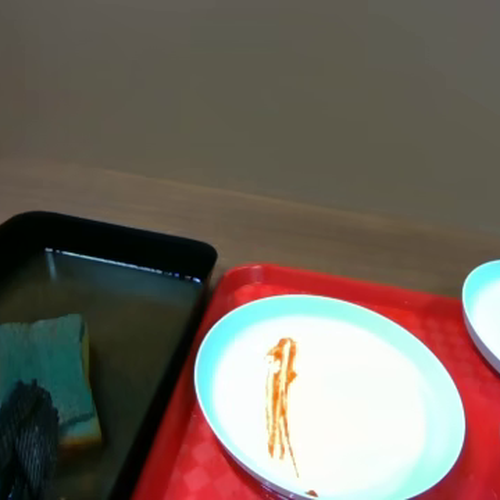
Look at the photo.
[request] Which thirds line could the sponge near (x=43, y=347) reach without crossing the centre of the frame: left or right?
[reply] left
[request] Would the sponge near (x=43, y=347) survive a crop that discards the left half of the image?
[reply] no
